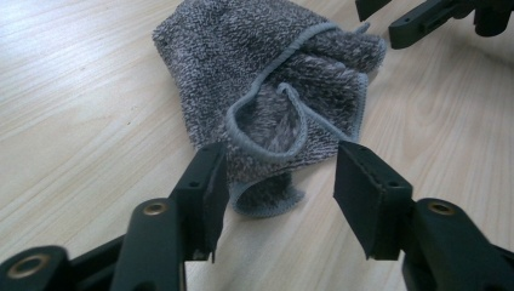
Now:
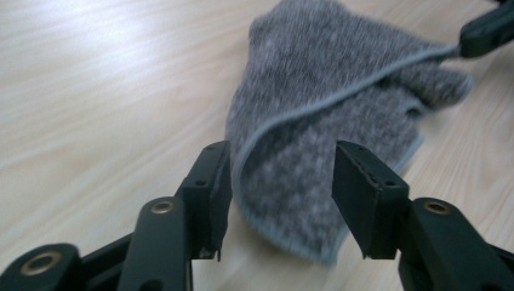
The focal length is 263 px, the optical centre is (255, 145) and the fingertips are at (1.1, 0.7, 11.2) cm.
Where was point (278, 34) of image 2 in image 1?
[183, 40]
